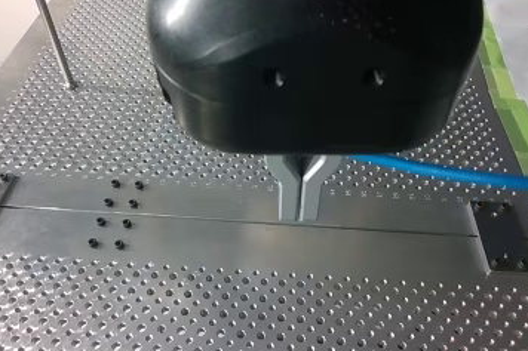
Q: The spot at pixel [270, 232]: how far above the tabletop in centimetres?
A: 0.0 cm
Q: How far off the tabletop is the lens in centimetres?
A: 44.0 cm
